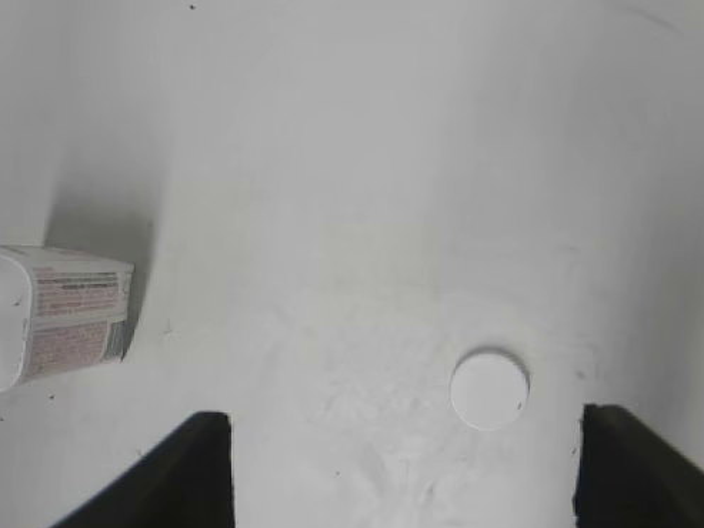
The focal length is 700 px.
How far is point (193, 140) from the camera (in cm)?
36.7
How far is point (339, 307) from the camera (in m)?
0.36
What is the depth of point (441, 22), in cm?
34.6
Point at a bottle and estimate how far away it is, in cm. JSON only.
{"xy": [36, 311], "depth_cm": 28.8}
